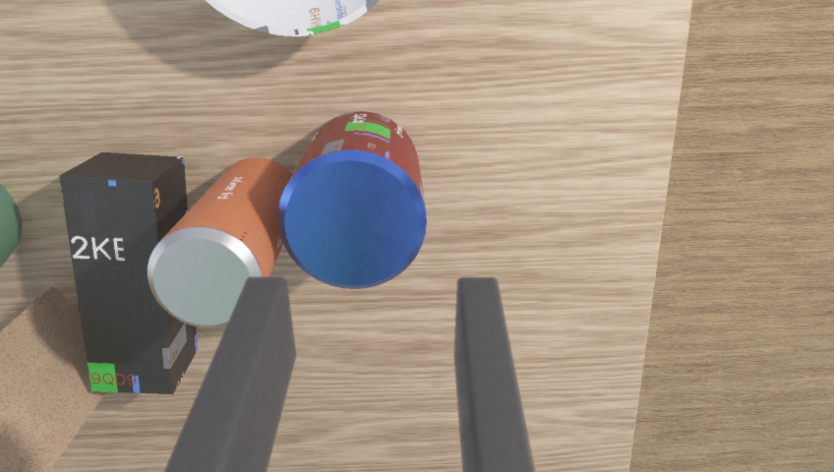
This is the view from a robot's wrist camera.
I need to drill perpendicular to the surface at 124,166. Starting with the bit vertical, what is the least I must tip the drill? 90 degrees
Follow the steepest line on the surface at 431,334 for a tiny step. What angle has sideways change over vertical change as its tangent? 90 degrees
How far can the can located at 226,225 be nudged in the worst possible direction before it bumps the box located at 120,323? 2.2 cm
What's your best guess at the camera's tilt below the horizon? 68 degrees
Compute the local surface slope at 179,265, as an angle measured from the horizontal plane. 0 degrees
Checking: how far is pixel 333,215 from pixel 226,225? 5.0 cm
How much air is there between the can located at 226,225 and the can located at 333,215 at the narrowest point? 0.7 cm
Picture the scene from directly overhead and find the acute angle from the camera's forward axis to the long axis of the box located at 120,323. 9 degrees
